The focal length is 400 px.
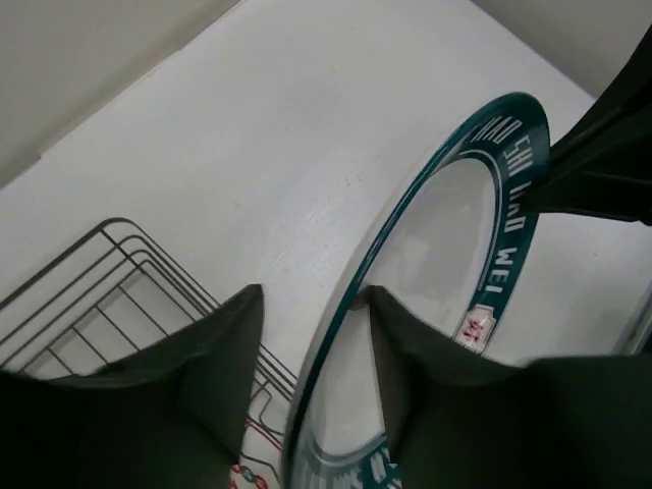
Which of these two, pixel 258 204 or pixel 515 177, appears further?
pixel 258 204

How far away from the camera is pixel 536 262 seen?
1.741 feet

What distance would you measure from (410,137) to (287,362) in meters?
0.339

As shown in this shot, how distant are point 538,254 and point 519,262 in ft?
1.122

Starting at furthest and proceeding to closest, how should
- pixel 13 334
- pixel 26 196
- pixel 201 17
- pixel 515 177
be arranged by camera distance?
pixel 201 17
pixel 26 196
pixel 13 334
pixel 515 177

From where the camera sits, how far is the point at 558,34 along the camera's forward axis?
0.620 metres

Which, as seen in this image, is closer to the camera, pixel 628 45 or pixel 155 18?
pixel 155 18

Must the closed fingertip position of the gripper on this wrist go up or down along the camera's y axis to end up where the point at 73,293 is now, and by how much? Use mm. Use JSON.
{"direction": "down", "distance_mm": 33}

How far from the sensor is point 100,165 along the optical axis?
19.11 inches

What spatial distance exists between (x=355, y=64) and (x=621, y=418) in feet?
2.002

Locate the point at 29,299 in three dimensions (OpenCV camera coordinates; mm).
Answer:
(-331, 54, 435)

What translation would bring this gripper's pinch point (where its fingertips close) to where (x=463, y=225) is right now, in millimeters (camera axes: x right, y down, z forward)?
(76, -29, 60)

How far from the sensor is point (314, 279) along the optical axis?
484 mm

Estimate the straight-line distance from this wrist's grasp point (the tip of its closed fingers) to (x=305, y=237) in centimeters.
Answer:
34.9

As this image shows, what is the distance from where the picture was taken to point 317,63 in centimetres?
56.6

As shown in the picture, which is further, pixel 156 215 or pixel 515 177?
pixel 156 215

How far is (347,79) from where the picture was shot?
22.23 inches

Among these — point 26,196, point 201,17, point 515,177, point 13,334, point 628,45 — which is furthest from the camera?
point 628,45

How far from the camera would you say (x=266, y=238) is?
19.28 inches

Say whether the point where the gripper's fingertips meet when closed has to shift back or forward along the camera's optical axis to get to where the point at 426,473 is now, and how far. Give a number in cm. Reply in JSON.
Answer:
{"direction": "back", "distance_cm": 6.9}

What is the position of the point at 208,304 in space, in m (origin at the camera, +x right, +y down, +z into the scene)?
(-0.137, 0.061, 0.451)

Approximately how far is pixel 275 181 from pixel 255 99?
0.124 meters

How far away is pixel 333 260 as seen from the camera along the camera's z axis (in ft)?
1.618

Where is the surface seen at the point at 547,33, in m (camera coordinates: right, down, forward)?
(0.348, -0.346, 0.628)

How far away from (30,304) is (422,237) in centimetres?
45.2

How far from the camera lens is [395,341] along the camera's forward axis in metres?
0.100

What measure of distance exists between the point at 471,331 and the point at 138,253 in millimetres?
383
